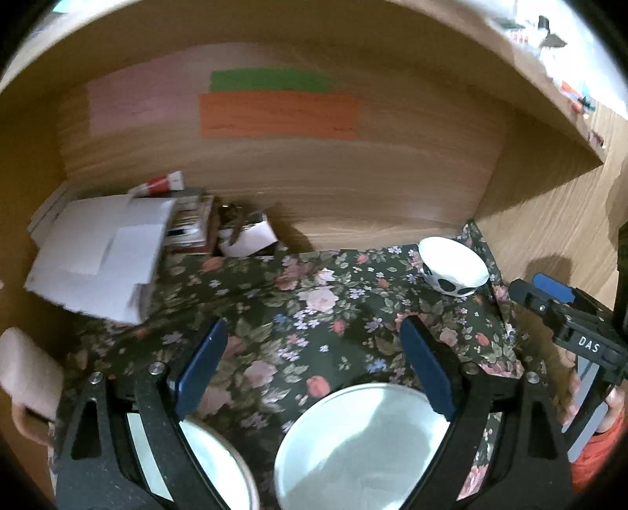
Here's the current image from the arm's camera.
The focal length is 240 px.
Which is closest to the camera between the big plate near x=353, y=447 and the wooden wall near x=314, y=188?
the big plate
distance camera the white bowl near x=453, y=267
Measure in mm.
419 mm
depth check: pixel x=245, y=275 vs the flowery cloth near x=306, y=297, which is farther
the flowery cloth near x=306, y=297
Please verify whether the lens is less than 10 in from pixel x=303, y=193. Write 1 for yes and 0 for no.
0
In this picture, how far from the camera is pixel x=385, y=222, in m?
0.420 m
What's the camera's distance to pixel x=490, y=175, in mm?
378 mm
